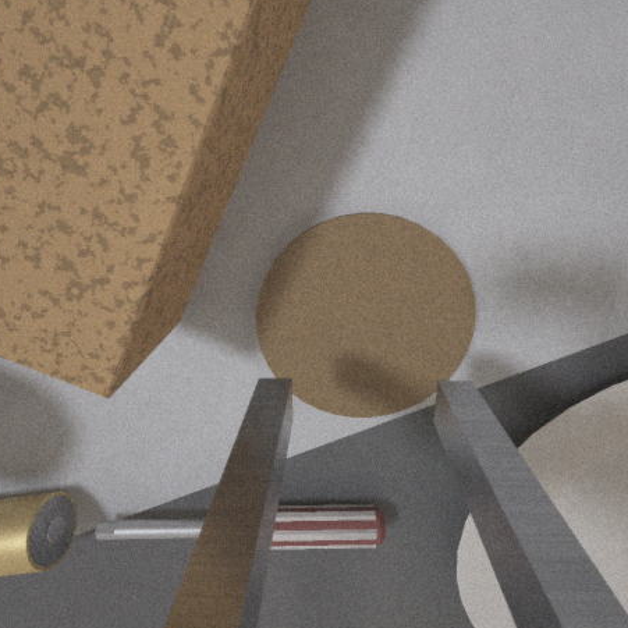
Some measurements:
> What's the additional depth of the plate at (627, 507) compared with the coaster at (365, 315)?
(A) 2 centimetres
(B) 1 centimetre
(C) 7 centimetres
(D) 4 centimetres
D
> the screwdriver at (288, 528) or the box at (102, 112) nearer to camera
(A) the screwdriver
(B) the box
B
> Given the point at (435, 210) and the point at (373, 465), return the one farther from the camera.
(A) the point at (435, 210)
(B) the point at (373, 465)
B
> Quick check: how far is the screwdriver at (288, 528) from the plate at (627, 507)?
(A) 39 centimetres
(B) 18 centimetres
B
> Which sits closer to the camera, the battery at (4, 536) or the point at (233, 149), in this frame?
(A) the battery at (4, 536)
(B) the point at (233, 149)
B
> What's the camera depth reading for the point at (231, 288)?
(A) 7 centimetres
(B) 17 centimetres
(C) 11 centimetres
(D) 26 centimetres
B
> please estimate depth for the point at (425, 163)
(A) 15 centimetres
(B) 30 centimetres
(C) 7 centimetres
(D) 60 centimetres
A
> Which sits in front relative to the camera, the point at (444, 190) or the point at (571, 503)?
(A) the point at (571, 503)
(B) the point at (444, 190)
B
